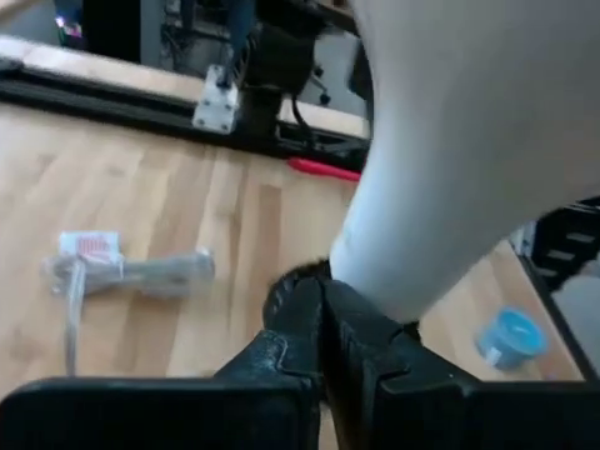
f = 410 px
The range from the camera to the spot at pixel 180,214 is 44 cm.
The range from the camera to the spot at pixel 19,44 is 61 cm.
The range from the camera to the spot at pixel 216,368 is 32 cm.
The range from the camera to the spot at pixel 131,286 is 36 cm.
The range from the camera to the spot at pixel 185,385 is 3 cm.
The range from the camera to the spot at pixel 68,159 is 46 cm.
